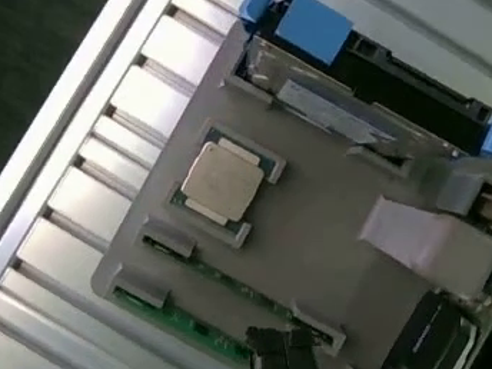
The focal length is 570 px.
the square silver processor at pixel (223, 178) width estimate: 0.04 meters
the square silver processor at pixel (223, 178) camera distance: 0.36 meters
